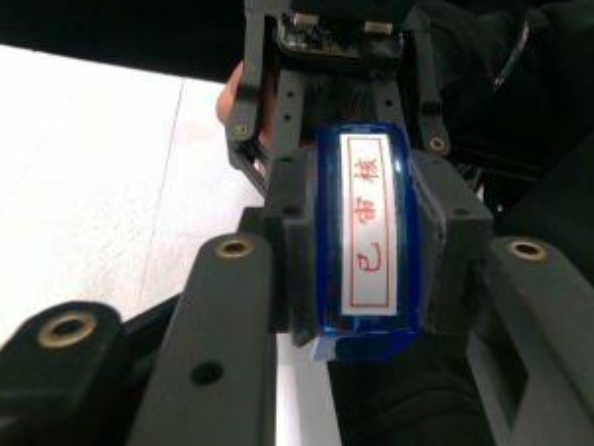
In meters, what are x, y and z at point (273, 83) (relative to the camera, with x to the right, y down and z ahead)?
(-0.009, -0.054, 0.167)

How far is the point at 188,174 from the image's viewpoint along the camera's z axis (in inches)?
14.06

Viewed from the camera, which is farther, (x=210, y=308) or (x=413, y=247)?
(x=413, y=247)

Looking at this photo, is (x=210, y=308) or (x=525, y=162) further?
(x=525, y=162)

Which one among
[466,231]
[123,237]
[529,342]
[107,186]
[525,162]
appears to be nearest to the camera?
[529,342]

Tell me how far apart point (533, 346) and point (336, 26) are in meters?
0.142

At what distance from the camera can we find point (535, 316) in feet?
0.196

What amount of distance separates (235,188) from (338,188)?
266 mm

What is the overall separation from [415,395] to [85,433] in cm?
21.4

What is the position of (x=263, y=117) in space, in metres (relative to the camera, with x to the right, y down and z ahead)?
(-0.012, -0.039, 0.161)

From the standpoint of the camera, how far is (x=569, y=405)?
4.9 centimetres

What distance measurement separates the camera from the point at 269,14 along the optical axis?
0.166 meters

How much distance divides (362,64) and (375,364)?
171 mm

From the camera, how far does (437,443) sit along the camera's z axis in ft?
0.712

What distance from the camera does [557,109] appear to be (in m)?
0.355

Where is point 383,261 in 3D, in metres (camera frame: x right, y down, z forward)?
(0.019, 0.008, 0.093)

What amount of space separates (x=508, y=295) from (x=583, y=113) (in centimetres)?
32.3

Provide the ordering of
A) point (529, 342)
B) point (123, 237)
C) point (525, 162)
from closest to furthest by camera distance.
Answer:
point (529, 342) → point (123, 237) → point (525, 162)

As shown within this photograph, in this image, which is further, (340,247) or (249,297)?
(340,247)

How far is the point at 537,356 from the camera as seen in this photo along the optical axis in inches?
2.29

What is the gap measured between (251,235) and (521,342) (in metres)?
0.051

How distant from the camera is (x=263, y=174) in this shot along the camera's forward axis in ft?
0.514

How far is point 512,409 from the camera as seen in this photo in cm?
6.8
